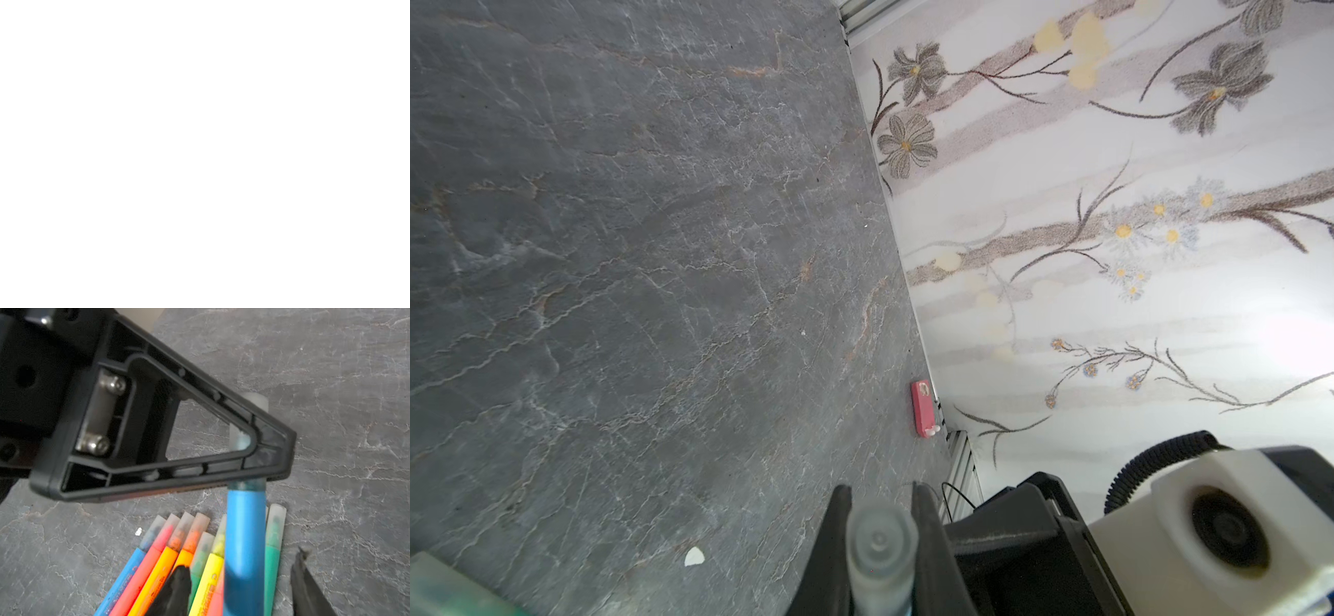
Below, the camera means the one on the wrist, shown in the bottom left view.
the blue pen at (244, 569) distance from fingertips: 14 millimetres.
